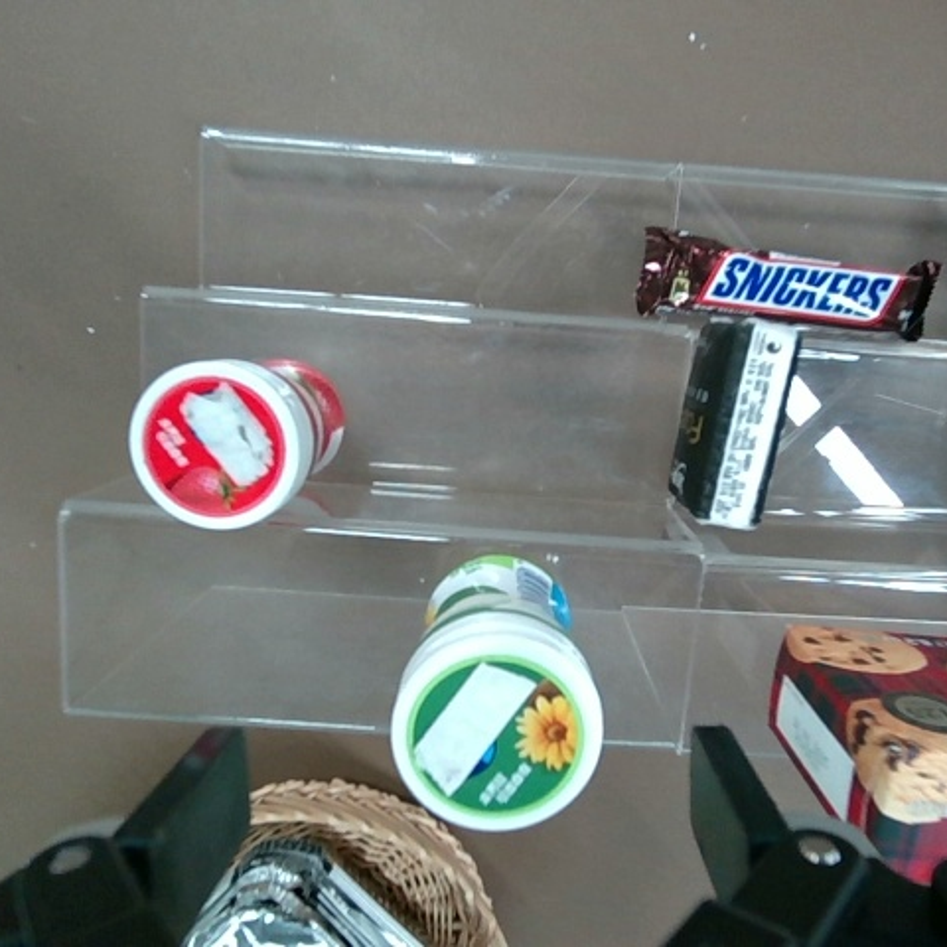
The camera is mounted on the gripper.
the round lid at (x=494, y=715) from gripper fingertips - 3.8cm
